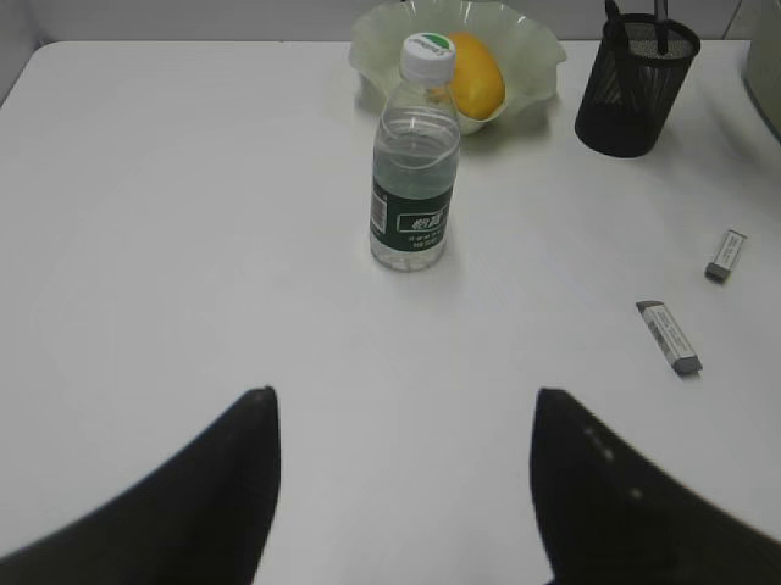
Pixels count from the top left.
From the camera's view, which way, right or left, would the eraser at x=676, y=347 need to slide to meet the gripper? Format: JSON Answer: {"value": "left"}
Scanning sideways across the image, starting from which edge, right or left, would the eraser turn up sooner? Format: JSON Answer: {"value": "right"}
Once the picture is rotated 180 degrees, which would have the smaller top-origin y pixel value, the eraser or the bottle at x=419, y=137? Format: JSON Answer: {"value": "the eraser"}
